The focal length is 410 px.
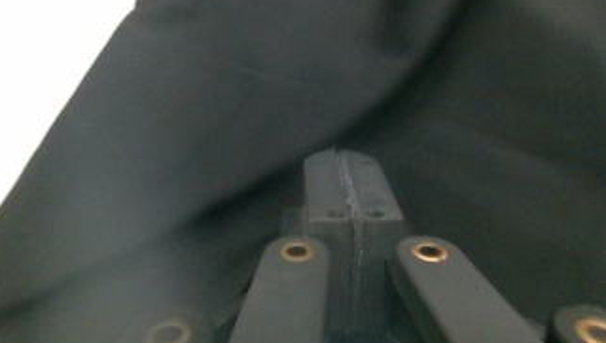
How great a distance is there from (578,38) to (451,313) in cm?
16.7

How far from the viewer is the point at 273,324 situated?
0.054 m

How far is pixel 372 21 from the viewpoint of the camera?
176 millimetres

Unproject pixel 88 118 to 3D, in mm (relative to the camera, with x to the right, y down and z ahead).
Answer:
(-80, -20, 152)

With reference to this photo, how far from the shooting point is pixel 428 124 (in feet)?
0.537

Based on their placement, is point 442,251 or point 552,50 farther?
point 552,50

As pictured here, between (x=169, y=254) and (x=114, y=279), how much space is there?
0.018 m

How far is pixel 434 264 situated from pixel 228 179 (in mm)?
87

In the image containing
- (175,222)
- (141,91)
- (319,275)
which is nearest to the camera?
(319,275)

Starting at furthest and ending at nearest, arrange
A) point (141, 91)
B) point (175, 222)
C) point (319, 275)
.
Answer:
1. point (141, 91)
2. point (175, 222)
3. point (319, 275)

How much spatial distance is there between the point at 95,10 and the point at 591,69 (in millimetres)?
200

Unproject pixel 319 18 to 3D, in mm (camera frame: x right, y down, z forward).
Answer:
(7, -67, 176)

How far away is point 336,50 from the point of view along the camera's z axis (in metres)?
0.171

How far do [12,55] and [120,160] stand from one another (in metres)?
0.055

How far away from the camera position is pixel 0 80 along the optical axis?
14.2 cm

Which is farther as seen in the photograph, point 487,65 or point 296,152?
point 487,65

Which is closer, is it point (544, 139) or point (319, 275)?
point (319, 275)

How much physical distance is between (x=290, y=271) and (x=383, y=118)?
106 mm

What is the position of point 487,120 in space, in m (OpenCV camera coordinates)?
(0.075, -0.021, 0.167)

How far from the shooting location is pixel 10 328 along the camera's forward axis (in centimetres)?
11.7

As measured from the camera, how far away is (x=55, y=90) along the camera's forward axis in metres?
0.142

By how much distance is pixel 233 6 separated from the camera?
7.10 inches

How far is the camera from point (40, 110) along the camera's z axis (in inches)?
5.51
